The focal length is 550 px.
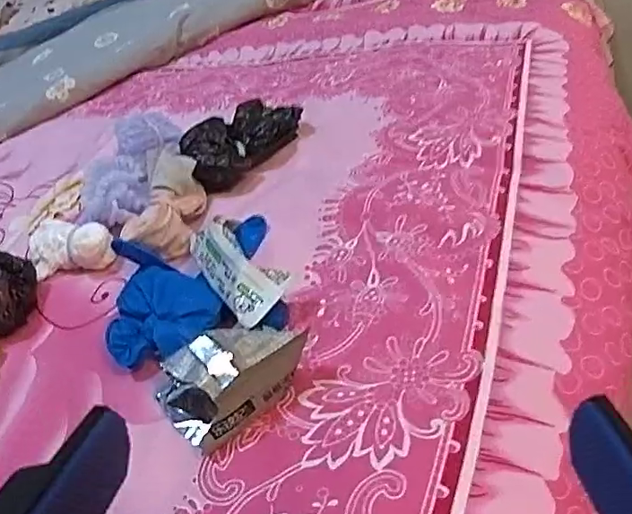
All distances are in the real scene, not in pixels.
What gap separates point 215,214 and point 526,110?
270mm

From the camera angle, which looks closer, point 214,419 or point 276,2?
point 214,419

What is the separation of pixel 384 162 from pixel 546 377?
8.63 inches

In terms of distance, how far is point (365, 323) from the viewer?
0.30 meters

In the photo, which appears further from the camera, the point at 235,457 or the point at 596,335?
the point at 596,335

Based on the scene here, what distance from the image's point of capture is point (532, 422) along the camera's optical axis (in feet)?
0.78

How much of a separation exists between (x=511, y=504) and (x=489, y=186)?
227mm

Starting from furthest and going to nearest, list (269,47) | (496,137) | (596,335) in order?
(269,47)
(496,137)
(596,335)

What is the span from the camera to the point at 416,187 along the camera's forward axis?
38.5cm

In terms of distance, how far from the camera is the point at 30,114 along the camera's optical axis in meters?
0.68

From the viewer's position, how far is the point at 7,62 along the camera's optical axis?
933mm

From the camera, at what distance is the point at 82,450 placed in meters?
0.10

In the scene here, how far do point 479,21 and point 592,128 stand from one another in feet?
0.86

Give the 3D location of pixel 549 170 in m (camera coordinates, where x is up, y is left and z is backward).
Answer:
(0.063, -0.169, -0.372)

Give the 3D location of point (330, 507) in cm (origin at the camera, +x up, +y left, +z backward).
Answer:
(-10.7, -0.5, -21.9)

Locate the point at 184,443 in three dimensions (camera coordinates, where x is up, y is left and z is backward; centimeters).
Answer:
(-9.5, 6.8, -26.6)

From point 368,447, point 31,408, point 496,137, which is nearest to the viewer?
point 368,447

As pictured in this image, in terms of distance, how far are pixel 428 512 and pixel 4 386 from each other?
28.3 centimetres

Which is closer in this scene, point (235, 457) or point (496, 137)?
point (235, 457)

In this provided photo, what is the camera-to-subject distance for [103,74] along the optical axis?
71.7cm

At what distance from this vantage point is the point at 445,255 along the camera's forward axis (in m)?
0.33

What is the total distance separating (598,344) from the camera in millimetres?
275

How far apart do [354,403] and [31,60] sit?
0.89m
